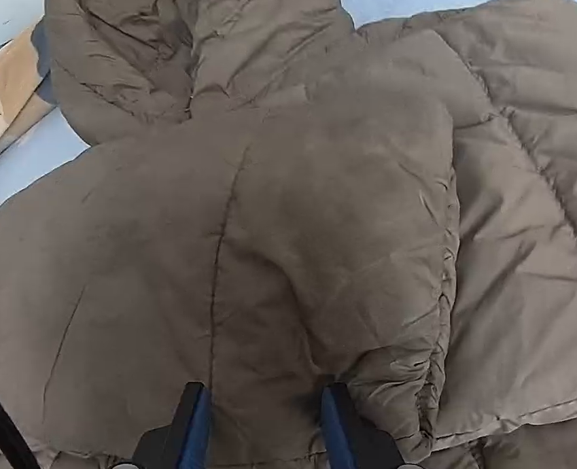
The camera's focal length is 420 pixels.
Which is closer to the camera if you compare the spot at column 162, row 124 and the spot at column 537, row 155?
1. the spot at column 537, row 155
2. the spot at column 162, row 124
1
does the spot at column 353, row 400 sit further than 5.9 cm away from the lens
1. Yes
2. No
1
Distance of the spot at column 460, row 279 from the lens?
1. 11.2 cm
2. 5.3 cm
1
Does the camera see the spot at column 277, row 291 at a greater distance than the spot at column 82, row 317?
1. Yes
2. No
2
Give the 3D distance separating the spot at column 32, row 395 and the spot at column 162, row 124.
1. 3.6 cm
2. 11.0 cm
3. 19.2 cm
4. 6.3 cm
3
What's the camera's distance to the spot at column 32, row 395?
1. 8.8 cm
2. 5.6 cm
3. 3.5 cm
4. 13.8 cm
4
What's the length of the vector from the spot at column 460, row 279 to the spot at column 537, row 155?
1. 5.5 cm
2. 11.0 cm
1
